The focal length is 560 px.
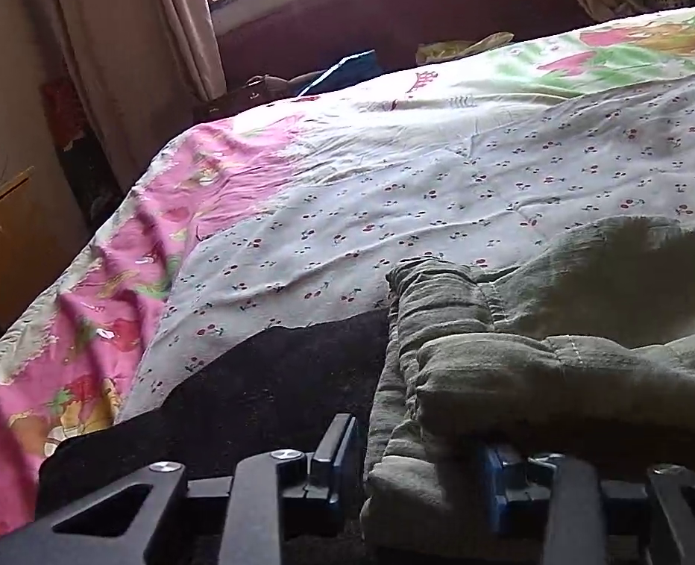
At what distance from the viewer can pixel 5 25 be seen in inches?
72.26

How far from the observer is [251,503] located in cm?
8.7

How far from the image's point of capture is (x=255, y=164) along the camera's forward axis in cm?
81.0

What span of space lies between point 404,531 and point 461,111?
0.600 m

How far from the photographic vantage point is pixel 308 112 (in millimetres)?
1046

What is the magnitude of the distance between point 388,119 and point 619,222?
0.565 m

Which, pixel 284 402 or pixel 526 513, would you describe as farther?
pixel 284 402

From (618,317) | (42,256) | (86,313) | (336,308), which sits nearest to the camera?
(618,317)

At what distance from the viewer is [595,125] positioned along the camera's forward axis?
1.641 feet

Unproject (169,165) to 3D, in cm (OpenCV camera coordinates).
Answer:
(-36.6, -23.8, 108.0)

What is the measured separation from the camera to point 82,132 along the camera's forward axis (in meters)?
2.102

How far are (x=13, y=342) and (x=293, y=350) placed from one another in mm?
520

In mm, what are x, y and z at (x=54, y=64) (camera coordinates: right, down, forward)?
(-1321, -962, 2091)

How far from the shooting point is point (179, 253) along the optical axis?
0.611 metres

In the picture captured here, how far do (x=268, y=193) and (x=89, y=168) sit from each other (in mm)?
1838

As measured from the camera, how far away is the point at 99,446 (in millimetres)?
242

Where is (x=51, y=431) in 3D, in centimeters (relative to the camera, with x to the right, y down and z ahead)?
(-22.5, 10.8, 36.6)

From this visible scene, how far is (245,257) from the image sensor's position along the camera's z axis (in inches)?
18.28

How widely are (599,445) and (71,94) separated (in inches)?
96.58

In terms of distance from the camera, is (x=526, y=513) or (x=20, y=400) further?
(x=20, y=400)

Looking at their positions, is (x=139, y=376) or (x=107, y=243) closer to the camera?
(x=139, y=376)

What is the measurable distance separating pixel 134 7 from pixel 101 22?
0.514 ft

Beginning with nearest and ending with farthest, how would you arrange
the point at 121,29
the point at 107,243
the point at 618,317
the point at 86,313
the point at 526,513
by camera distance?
the point at 526,513 < the point at 618,317 < the point at 86,313 < the point at 107,243 < the point at 121,29
